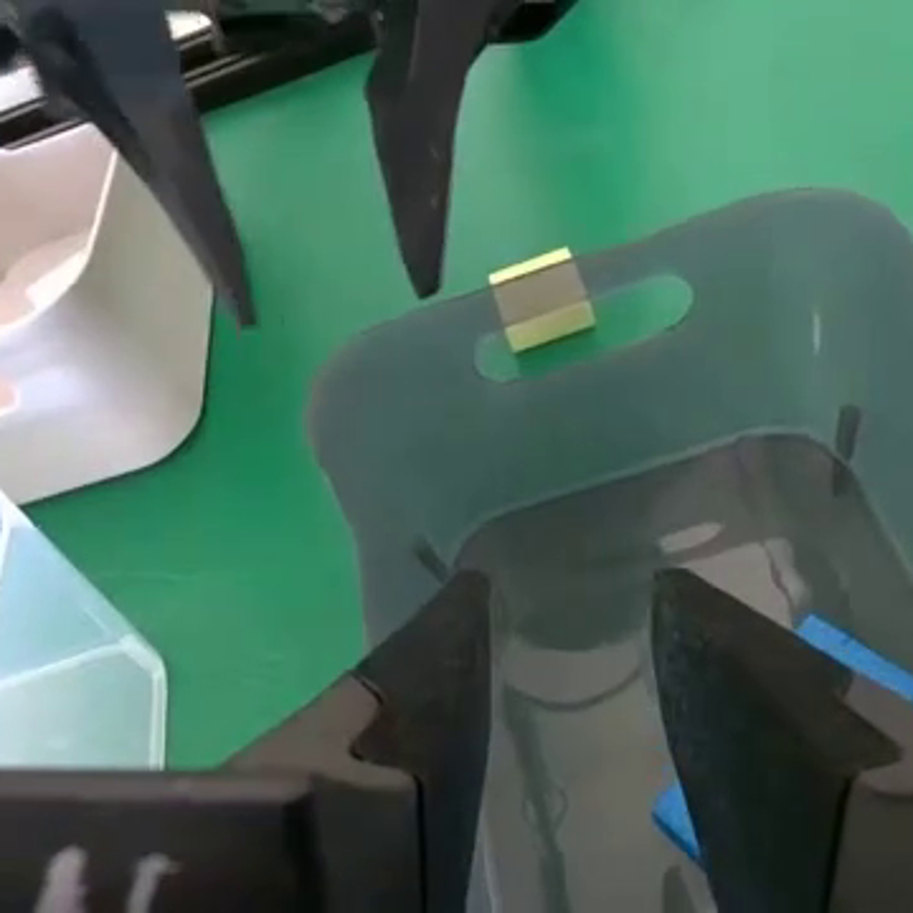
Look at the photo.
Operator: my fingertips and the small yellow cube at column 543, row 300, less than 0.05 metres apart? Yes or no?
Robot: no
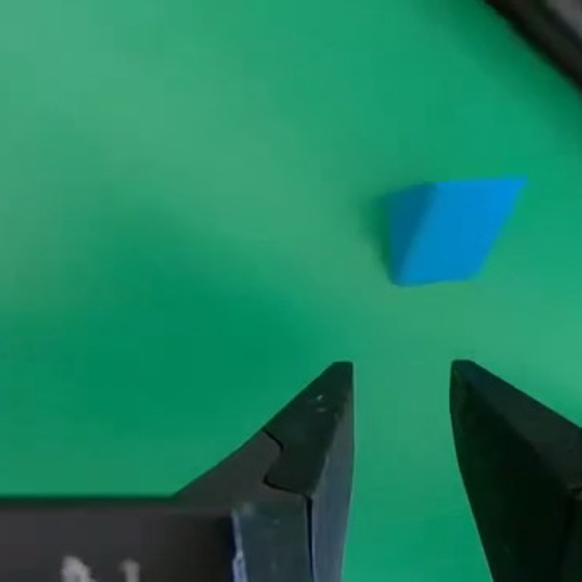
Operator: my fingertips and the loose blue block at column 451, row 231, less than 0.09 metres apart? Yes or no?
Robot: yes
